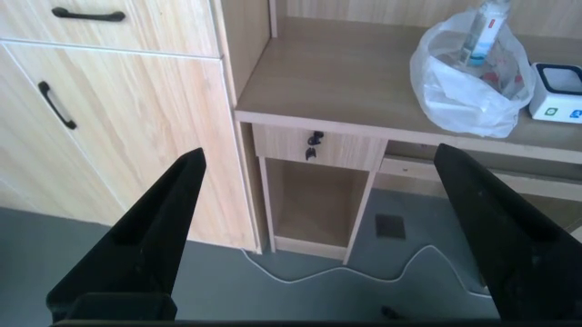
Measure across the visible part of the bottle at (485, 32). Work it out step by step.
Physical size ≈ 5.2 cm
Edge pixels: (471, 25), (496, 38)
Apparent size = √((496 − 471)² + (38 − 25)²) = 28 px
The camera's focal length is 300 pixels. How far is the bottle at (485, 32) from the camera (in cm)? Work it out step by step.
Depth = focal length × physical size / apparent size = 300 × 5.2 / 28 = 55.7 cm
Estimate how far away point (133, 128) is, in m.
0.656
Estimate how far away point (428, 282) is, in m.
0.988
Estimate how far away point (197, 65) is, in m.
0.515
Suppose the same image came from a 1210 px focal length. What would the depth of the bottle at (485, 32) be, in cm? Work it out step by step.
Depth = focal length × physical size / apparent size = 1210 × 5.2 / 28 = 224.7 cm
